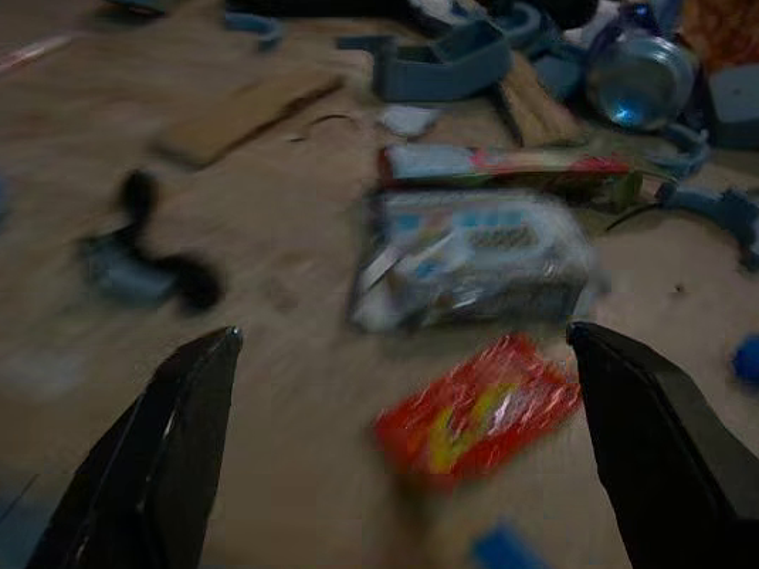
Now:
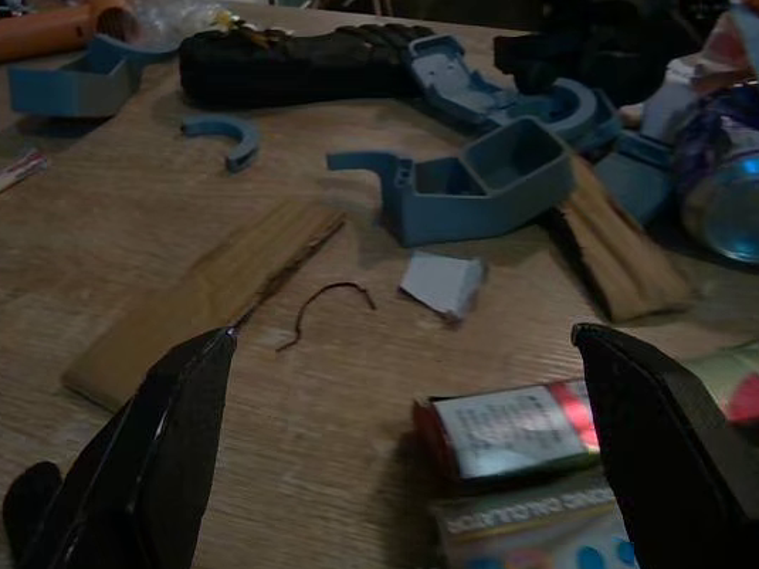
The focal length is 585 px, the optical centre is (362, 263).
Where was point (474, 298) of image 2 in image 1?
[429, 128]
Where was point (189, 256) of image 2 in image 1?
[230, 93]
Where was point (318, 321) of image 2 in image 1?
[319, 132]
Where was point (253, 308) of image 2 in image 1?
[275, 122]
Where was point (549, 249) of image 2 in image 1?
[489, 109]
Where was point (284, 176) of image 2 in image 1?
[301, 57]
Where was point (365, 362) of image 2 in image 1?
[349, 153]
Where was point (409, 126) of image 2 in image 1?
[400, 37]
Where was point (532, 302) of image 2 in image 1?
[470, 136]
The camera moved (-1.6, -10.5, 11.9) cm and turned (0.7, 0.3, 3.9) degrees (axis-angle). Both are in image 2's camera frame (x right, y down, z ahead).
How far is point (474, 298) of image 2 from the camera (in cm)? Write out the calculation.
In image 1: (429, 128)
Lens distortion: small
Corrected for the turn = (429, 128) rotated by (-0.7, -0.3, -3.9) degrees = (417, 131)
Shift in y = 131 - 298 = -167 px
Pixels from centre = 131 - 263 = -132 px
Depth = (focal length · move down - pixels from centre · move ahead) / shift = (585 · (-10.5) - (-132) · 11.9) / (-167) = (-6142.5 - (-1570.8)) / (-167) = -4571.7 / (-167) = 27.4 cm
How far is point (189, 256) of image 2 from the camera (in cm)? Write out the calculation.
In image 1: (230, 93)
Lens distortion: small
Corrected for the turn = (230, 93) rotated by (-0.7, -0.3, -3.9) degrees = (216, 110)
Shift in y = 110 - 256 = -146 px
Pixels from centre = 110 - 263 = -153 px
Depth = (focal length · move down - pixels from centre · move ahead) / shift = (585 · (-10.5) - (-153) · 11.9) / (-146) = (-6142.5 - (-1820.7)) / (-146) = -4321.8 / (-146) = 29.6 cm
